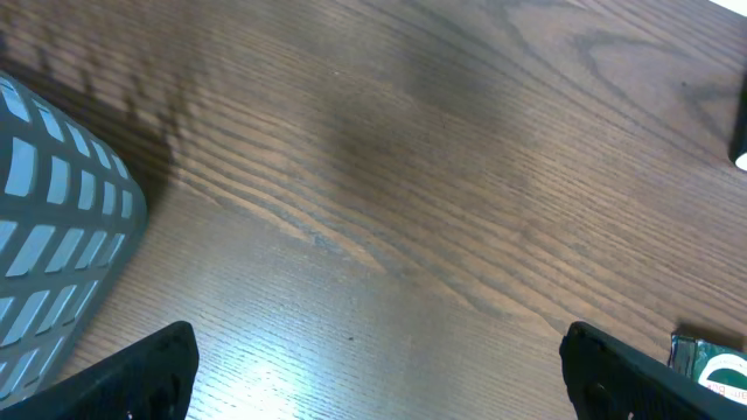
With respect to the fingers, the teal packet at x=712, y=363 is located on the right.
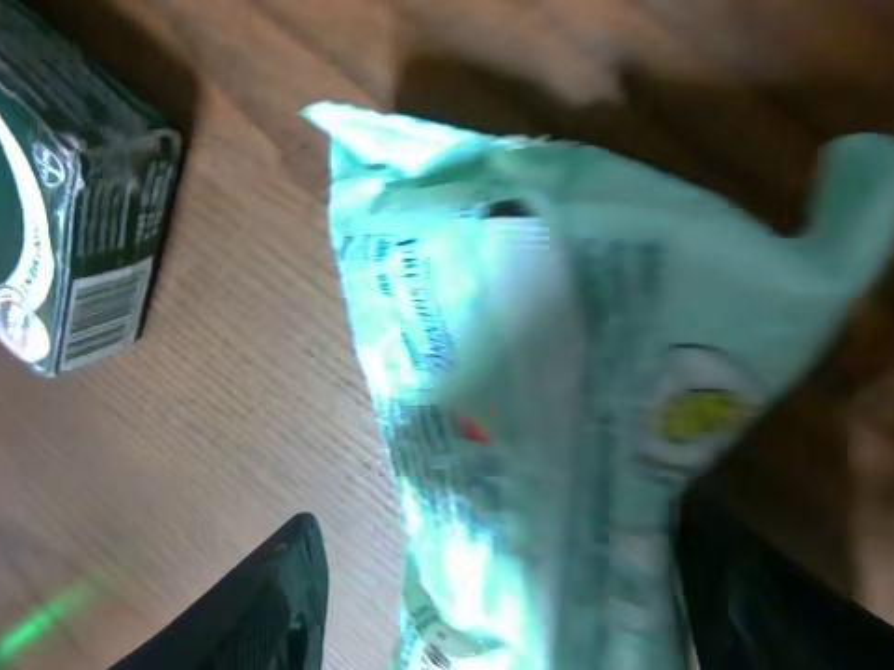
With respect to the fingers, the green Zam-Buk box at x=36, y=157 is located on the left.
